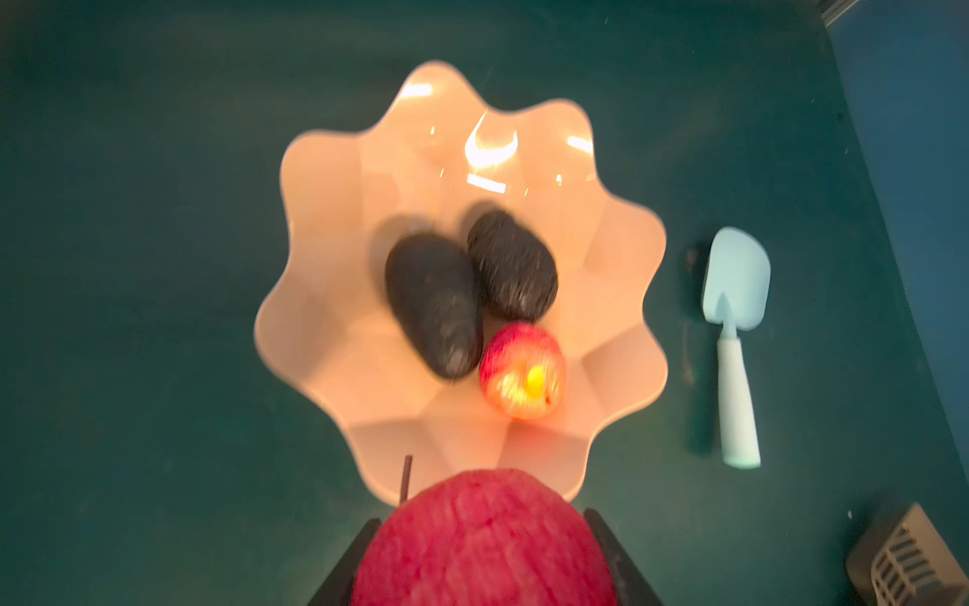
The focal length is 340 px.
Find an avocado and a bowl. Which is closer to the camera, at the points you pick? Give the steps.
Avocado: pixel (429, 270), depth ≈ 19.4 cm
Bowl: pixel (449, 158), depth ≈ 22.6 cm
Depths: 19.4 < 22.6
Closer: avocado
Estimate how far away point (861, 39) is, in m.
0.416
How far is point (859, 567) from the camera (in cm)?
31.1
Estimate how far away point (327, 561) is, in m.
0.215
